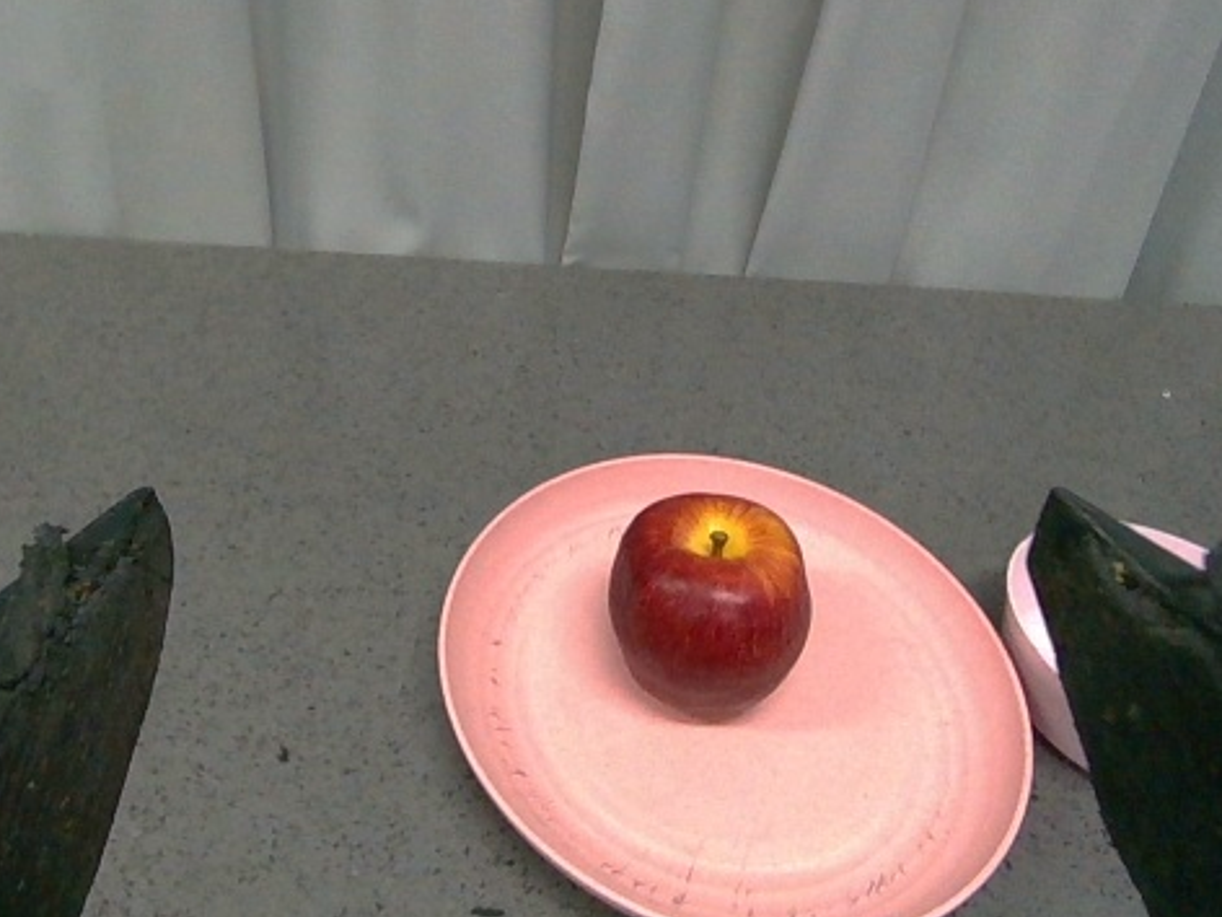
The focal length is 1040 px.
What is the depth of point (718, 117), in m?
0.655
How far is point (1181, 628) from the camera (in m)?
0.078
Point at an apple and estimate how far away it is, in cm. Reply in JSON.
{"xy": [708, 594], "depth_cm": 36.6}
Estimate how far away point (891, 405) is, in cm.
59.5
